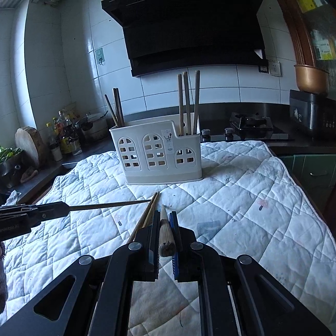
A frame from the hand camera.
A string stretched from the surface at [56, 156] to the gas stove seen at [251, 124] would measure 114.5 cm.
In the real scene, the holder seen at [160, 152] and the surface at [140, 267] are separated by 28.5 cm, point to point.
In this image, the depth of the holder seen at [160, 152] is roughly 33.9 cm.
